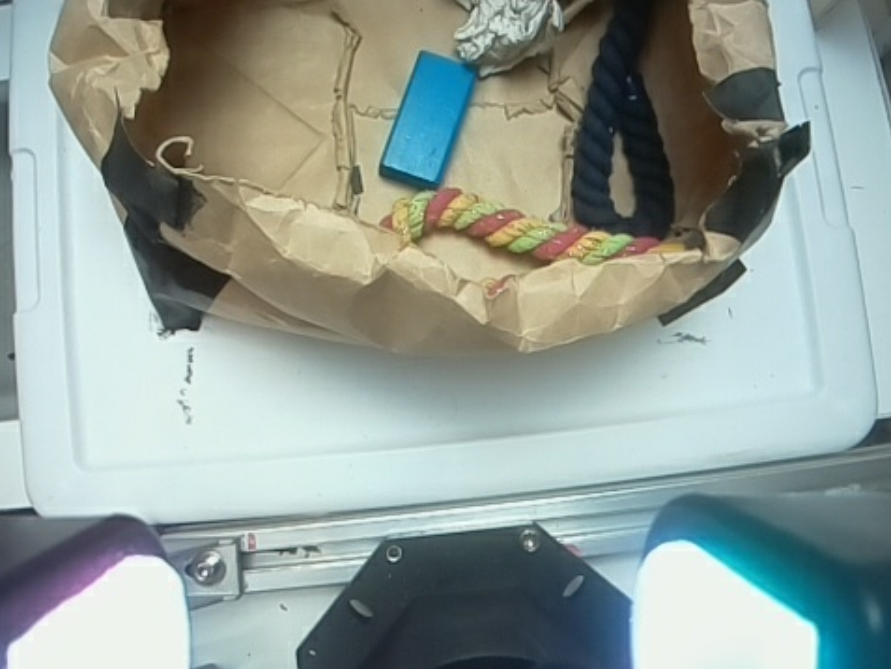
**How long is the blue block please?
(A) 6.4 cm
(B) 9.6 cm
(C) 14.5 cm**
(A)

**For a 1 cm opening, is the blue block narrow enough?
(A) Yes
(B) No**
(B)

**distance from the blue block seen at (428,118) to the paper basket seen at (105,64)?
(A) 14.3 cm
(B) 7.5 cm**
(A)

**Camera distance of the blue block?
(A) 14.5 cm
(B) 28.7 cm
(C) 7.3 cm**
(B)

